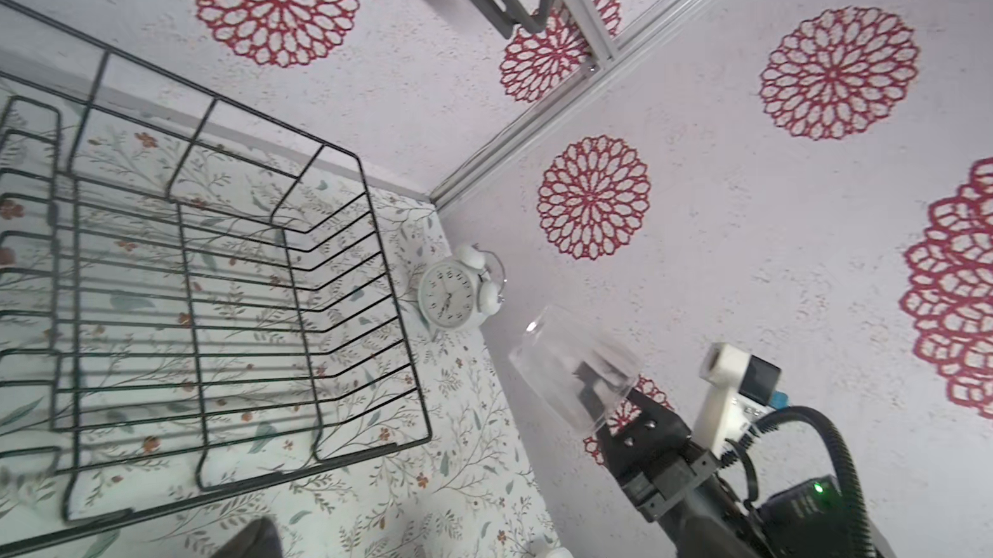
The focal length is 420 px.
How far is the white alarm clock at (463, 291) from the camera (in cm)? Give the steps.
Actual size ≈ 10.7 cm
Edge pixels: (443, 259), (482, 321)
Size in the image = sqrt((482 - 443)^2 + (321 - 259)^2) = 73 px
Depth = focal length * actual size / size in the image = 420 * 10.7 / 73 = 61.6 cm
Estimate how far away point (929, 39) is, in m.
0.54
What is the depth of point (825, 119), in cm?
59.2
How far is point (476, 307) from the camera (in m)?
0.64
